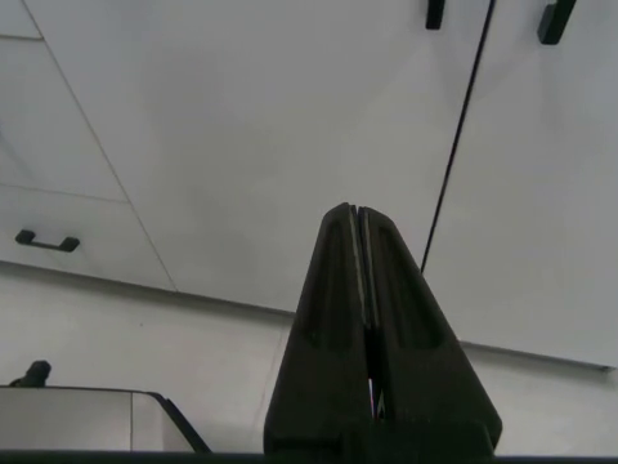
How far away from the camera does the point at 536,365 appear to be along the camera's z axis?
0.750 meters

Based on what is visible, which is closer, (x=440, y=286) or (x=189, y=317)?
(x=440, y=286)

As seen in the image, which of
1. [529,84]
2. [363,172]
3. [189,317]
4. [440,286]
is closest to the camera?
[529,84]

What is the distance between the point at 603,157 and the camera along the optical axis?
0.405 meters

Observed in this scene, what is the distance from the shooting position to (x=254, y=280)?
27.74 inches

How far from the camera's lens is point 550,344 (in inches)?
27.59

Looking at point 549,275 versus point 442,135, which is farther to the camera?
point 549,275

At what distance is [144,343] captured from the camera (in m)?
0.802

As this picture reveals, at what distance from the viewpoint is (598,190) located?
43.8 centimetres

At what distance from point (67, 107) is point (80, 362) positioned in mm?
510

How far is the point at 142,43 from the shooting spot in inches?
15.55

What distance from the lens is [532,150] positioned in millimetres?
413

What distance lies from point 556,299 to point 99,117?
2.131 feet

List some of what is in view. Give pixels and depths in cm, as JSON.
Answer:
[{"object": "cabinet doors", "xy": [300, 142], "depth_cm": 45.7}]

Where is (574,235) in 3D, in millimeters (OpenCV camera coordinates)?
(319, 4, 495)

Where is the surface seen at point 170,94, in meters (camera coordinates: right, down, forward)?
(-0.141, -0.140, 0.436)

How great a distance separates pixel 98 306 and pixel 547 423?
0.850m

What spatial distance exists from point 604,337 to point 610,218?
0.289 meters
